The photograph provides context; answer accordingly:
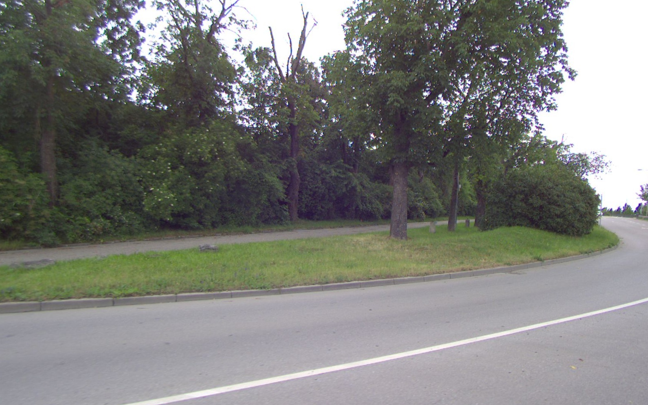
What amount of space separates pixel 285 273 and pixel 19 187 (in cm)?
939

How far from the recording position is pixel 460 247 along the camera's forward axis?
13.9 m

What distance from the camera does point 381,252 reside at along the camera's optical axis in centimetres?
1268

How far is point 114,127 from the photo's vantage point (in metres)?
20.1

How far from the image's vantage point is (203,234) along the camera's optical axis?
16788mm

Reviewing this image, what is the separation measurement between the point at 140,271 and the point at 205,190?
10.3 metres

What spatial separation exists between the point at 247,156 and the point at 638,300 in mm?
19180

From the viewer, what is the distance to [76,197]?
48.6 feet

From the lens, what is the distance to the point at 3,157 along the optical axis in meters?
12.2

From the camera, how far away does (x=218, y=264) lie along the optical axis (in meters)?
9.18

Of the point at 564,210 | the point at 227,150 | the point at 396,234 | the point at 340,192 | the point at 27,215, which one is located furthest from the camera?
the point at 340,192

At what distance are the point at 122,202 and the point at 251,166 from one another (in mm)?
6634

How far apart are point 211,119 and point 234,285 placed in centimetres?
1187

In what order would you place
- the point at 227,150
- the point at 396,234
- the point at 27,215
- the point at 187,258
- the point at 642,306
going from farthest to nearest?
the point at 227,150 → the point at 396,234 → the point at 27,215 → the point at 187,258 → the point at 642,306

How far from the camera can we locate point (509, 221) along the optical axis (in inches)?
881

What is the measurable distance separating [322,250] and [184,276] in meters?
5.32

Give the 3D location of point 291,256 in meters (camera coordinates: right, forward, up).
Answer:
(-0.89, 10.79, -1.40)

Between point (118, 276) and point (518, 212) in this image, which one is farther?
point (518, 212)

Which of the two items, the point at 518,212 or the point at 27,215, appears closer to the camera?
the point at 27,215

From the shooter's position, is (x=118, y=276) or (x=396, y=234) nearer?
(x=118, y=276)

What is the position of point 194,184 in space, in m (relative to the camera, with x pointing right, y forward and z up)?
(-5.72, 17.64, 0.75)

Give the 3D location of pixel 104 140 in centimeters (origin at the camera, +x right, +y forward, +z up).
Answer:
(-1058, 1933, 284)

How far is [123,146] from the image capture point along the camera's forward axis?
21723 mm
